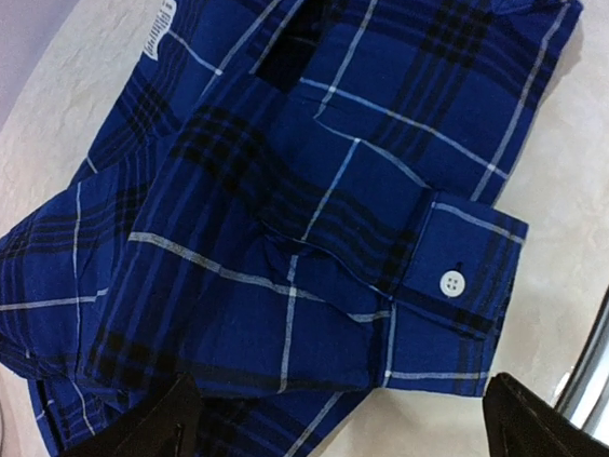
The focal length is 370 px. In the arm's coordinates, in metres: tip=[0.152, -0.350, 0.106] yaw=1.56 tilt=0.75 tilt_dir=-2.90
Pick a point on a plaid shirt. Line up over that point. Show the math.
Plaid shirt: at (261, 220)
Spot straight below the gripper: (376, 366)
Offset right in the picture ≈ -0.044 m
Offset up in the picture ≈ 0.064 m
Picture right, in the arm's axes = (cos(yaw), sin(yaw)) = (cos(1.56), sin(1.56)) = (0.011, 1.000)
Picture up, in the arm's axes = (-sin(yaw), cos(yaw)) = (-1.000, 0.011)
Move = offset right · picture right + offset up · picture up = -0.044 · (0.011, 1.000) + 0.064 · (-1.000, 0.011) = (-0.064, -0.043) m
New position = tip + move = (0.152, -0.350) + (-0.064, -0.043) = (0.088, -0.393) m
Length of the move = √((-0.064)² + (-0.043)²) = 0.077 m
Lined up before moving (within 0.02 m)? 0.077 ≥ 0.02, so no
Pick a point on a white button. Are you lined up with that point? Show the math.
White button: at (454, 284)
Spot straight below the gripper: (376, 366)
Offset right in the picture ≈ 0.038 m
Offset up in the picture ≈ 0.037 m
Picture right, in the arm's axes = (cos(yaw), sin(yaw)) = (cos(1.56), sin(1.56)) = (0.011, 1.000)
Picture up, in the arm's axes = (-sin(yaw), cos(yaw)) = (-1.000, 0.011)
Move = offset right · picture right + offset up · picture up = 0.038 · (0.011, 1.000) + 0.037 · (-1.000, 0.011) = (-0.037, 0.038) m
New position = tip + move = (0.152, -0.350) + (-0.037, 0.038) = (0.115, -0.312) m
Length of the move = √((-0.037)² + 0.038²) = 0.053 m
Lined up (within 0.02 m)? 0.053 ≥ 0.02, so no
